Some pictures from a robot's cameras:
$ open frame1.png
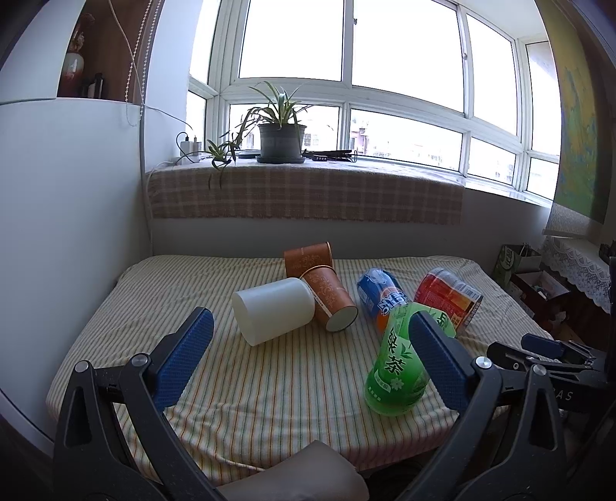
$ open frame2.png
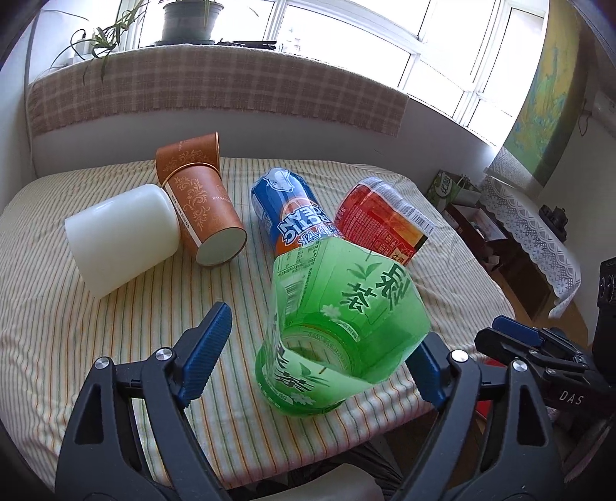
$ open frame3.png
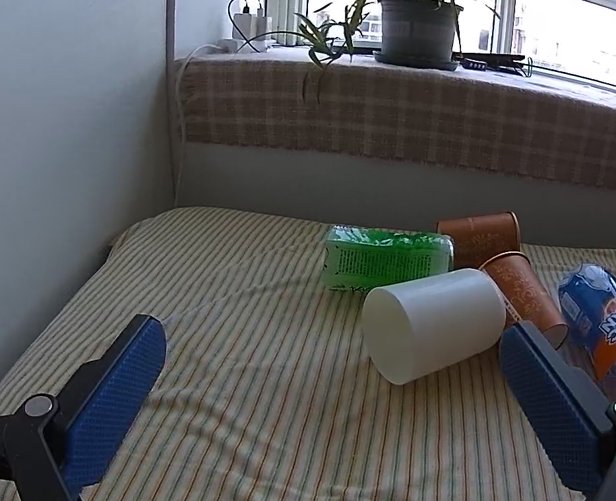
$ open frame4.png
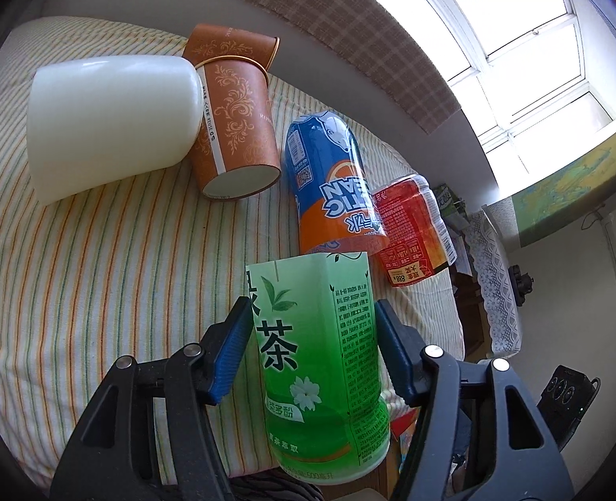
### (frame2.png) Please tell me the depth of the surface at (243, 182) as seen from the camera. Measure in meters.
Close to 0.321 m.

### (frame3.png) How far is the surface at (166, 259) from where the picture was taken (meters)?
0.426 m or so.

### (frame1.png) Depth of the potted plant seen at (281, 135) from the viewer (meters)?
0.609 m, roughly.

